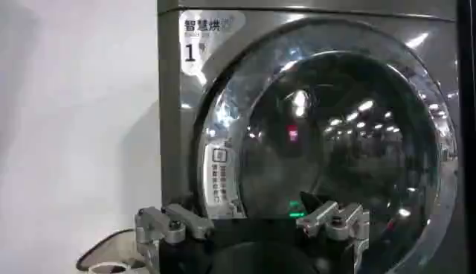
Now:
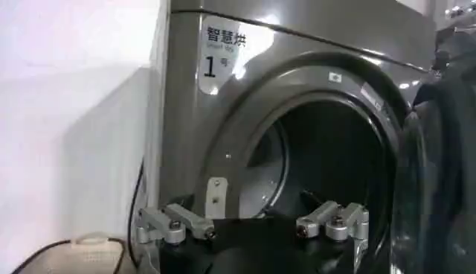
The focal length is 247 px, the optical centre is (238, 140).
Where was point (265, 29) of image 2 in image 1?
[237, 12]
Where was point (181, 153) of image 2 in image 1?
[174, 129]
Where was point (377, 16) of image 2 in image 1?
out of view
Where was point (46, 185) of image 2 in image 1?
[110, 185]
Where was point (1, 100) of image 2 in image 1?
[76, 119]
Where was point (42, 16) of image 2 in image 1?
[98, 49]
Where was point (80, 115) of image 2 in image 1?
[131, 125]
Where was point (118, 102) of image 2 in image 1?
hidden
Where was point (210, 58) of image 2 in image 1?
[189, 45]
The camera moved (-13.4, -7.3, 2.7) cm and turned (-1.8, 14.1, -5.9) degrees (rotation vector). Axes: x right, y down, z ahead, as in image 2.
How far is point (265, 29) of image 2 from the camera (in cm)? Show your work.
Match in image 1: (237, 12)
Lens distortion: small
Without the rotation = (237, 12) rotated by (1.8, -14.1, 5.9) degrees = (189, -4)
Shift in x = 189 - 265 = -76 px
Pixels from centre = 189 - 238 = -49 px
Depth = (focal length * move right - pixels from centre * move ahead) / shift = (247 * (-13.4) - (-49) * 2.7) / (-76) = (-3309.8 - (-132.3)) / (-76) = -3177.5 / (-76) = 41.8 cm
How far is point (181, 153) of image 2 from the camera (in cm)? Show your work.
Match in image 1: (174, 129)
Lens distortion: small
Without the rotation = (174, 129) rotated by (1.8, -14.1, 5.9) degrees = (105, 109)
Shift in x = 105 - 181 = -76 px
Pixels from centre = 105 - 238 = -133 px
Depth = (focal length * move right - pixels from centre * move ahead) / shift = (247 * (-13.4) - (-133) * 2.7) / (-76) = (-3309.8 - (-359.1)) / (-76) = -2950.7 / (-76) = 38.8 cm
